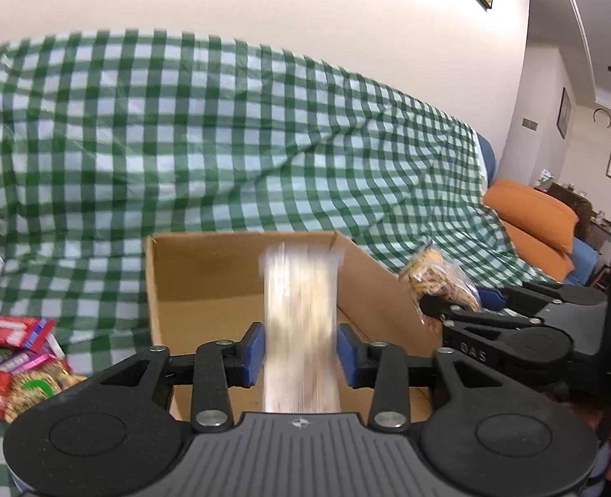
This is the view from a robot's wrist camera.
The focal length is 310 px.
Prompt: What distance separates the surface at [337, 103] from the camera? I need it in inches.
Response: Estimated at 28.0 in.

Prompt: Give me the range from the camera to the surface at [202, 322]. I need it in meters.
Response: I'd estimate 0.368 m.

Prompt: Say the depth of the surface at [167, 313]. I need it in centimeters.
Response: I'd say 36.2 cm.

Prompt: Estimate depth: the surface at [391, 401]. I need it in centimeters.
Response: It's roughly 6.4 cm from the lens.

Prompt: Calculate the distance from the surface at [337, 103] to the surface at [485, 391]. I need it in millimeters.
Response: About 768 mm, straight-line.

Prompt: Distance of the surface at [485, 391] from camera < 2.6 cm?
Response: No.

